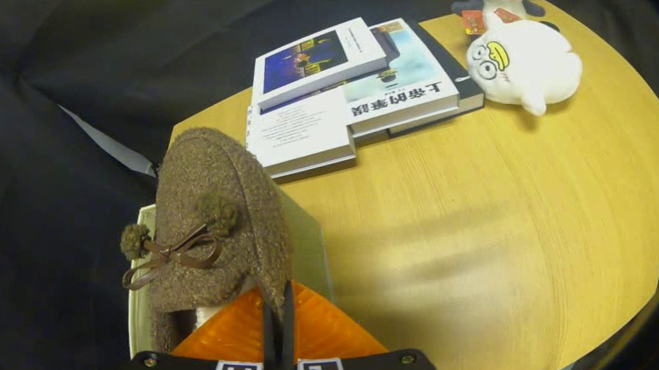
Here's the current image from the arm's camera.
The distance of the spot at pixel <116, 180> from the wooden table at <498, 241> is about 1.04 metres.
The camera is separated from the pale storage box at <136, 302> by 0.24 metres.
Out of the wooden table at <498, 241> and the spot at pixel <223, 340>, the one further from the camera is the wooden table at <498, 241>.
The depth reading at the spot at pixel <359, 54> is 0.41 metres.
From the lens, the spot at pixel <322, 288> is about 0.33 metres away.
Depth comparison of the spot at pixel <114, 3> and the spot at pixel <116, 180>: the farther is the spot at pixel <116, 180>.
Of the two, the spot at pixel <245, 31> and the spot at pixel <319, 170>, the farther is the spot at pixel <245, 31>.
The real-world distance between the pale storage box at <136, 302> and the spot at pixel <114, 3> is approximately 0.75 metres.
